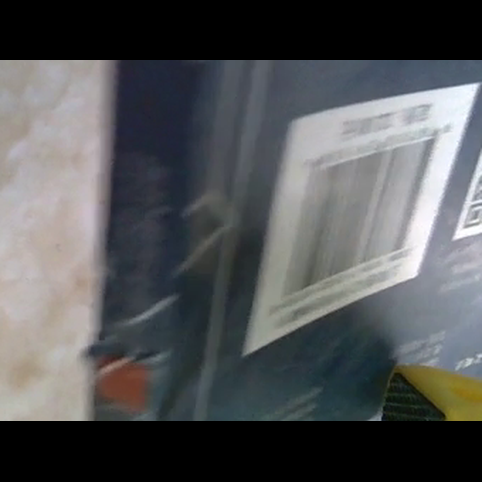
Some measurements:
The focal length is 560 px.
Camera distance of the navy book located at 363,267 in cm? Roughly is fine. Looking through the camera, the navy book located at 363,267 is about 7 cm away.
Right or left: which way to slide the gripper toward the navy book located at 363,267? In this image, the navy book located at 363,267 sits on the gripper's right.
